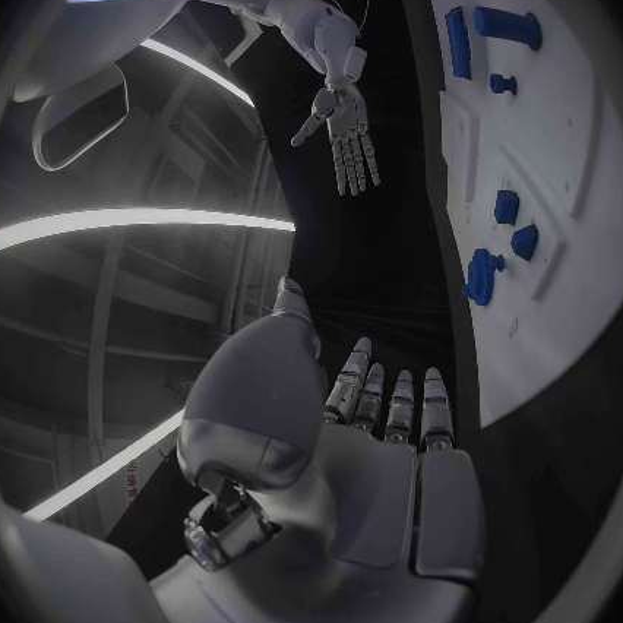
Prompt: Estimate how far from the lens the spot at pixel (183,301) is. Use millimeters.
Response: 2010

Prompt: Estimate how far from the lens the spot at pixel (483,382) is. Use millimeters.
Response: 196

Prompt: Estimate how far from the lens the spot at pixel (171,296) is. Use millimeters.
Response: 1880

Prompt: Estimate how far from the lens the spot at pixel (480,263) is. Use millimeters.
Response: 184

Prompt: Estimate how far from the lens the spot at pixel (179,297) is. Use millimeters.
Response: 1957

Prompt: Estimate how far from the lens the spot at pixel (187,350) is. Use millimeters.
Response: 2160

